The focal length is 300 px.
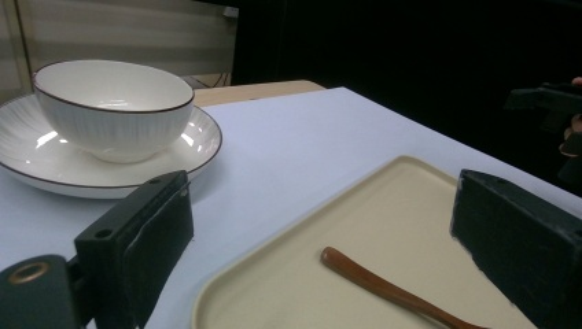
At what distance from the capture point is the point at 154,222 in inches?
2.80

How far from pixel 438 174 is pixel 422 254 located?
0.18 meters

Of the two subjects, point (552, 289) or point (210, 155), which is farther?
point (210, 155)

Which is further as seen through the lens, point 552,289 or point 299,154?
point 299,154

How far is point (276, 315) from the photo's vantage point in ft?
0.61

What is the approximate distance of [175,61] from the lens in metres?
1.63

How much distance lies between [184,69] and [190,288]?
173.4cm

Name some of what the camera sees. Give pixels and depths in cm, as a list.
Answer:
- spoon [391, 291]: 21.7 cm

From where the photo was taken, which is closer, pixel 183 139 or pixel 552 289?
pixel 552 289

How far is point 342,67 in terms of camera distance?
1422mm

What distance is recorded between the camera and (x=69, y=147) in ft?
0.85

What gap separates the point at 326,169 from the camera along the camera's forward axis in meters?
0.36

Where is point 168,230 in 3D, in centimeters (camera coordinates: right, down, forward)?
(-3.2, 1.7, 7.7)

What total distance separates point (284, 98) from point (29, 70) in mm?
1181

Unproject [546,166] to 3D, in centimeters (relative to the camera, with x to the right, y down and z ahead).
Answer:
(89.8, 0.6, 103.7)

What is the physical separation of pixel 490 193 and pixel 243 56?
4.987 ft

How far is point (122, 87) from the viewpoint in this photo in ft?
0.93

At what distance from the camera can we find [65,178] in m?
0.23
